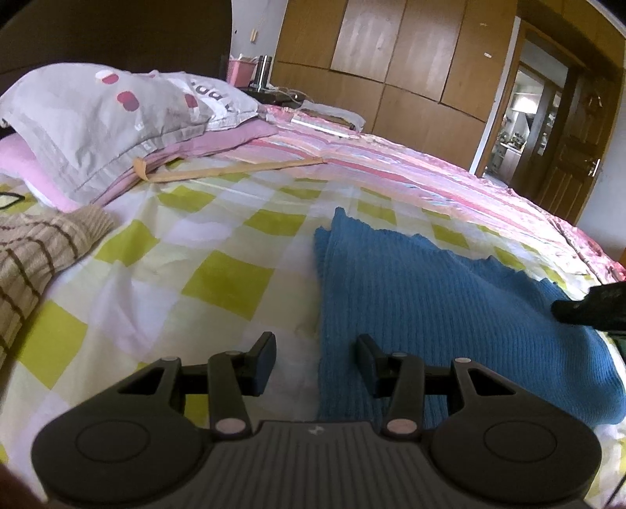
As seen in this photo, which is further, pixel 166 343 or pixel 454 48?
pixel 454 48

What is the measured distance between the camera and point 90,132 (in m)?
0.24

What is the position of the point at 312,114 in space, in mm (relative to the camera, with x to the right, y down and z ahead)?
(-14, -706, 1172)

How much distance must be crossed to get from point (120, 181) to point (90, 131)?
8.4 cm

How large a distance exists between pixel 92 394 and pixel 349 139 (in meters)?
0.98

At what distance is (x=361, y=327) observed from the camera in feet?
0.59

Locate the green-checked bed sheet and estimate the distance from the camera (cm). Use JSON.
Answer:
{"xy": [176, 255], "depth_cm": 22.4}

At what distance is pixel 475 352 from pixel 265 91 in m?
1.40

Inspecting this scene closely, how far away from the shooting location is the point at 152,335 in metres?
0.16

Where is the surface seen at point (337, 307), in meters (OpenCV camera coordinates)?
(0.014, 0.022, 0.189)

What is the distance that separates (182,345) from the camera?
0.16m

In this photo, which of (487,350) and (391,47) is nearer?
(487,350)

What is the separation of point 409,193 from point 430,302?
38.9 centimetres

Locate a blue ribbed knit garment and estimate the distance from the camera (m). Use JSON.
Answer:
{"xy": [430, 298], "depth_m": 0.215}

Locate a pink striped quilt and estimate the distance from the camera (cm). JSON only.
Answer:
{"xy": [391, 165], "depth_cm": 71.2}

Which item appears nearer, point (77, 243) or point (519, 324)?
point (77, 243)

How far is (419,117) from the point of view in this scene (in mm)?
1831

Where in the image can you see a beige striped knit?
(35, 255)

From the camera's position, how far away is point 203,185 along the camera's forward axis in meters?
0.35

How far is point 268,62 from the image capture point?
113.6cm

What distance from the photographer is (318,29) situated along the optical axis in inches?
62.05
